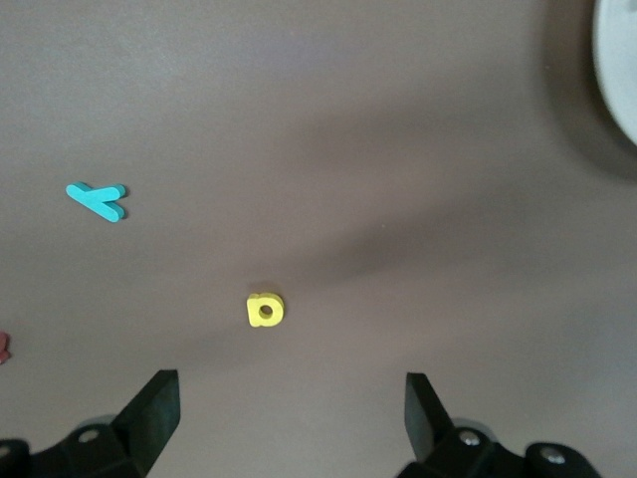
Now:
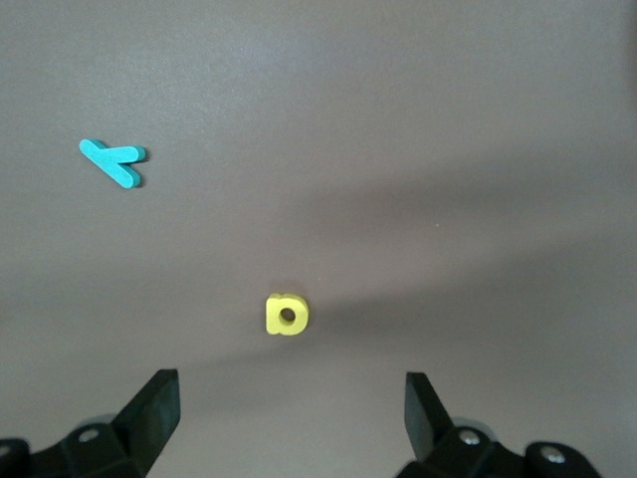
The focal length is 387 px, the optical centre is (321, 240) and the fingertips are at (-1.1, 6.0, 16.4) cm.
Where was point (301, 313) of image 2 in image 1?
[278, 307]
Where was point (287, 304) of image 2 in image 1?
[264, 302]
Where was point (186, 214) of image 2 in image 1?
[169, 237]
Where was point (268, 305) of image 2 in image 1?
[248, 304]
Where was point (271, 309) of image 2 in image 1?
[251, 307]
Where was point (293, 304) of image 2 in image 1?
[269, 301]
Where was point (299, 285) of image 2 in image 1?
[273, 285]
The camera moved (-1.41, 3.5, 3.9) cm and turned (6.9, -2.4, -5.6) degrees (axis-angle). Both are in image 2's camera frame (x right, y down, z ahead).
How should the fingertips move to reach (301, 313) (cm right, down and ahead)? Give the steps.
Match in image 1: (278, 307)
Lens distortion: small
With the camera's turn undone = (278, 307) rotated by (-6.9, 2.4, 5.6) degrees = (285, 352)
Disparity in y = 352 - 313 = 39 px
Pixels from centre = 352 - 240 = 112 px
Depth = (focal length × move down - pixels from centre × move ahead) / disparity = (387 × 3.5 - 112 × 3.9) / 39 = (1354.5 - 436.8) / 39 = 917.7 / 39 = 23.5 cm
Right of the camera = (x - centre x) × depth / focal length = (301 - 321) × 23.5 / 387 = -1.2 cm
Down from the camera = (y - centre y) × depth / focal length = (313 - 240) × 23.5 / 387 = 4.4 cm
Offset = (right, down, depth) - fingertips = (-1.2, 4.4, 23.5) - (-1.1, 6.0, 16.4) = (-0.1, -1.6, 7.1) cm
Between the fingers? no
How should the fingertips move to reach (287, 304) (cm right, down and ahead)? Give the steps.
Match in image 1: (264, 302)
Lens distortion: small
With the camera's turn undone = (264, 302) rotated by (-6.9, 2.4, 5.6) degrees = (271, 345)
Disparity in y = 345 - 304 = 41 px
Pixels from centre = 345 - 240 = 105 px
Depth = (focal length × move down - pixels from centre × move ahead) / disparity = (387 × 3.5 - 105 × 3.9) / 41 = (1354.5 - 409.5) / 41 = 945 / 41 = 23.0 cm
Right of the camera = (x - centre x) × depth / focal length = (287 - 321) × 23.0 / 387 = -2.0 cm
Down from the camera = (y - centre y) × depth / focal length = (304 - 240) × 23.0 / 387 = 3.8 cm
Offset = (right, down, depth) - fingertips = (-2.0, 3.8, 23.0) - (-1.1, 6.0, 16.4) = (-0.9, -2.2, 6.6) cm
Between the fingers? no
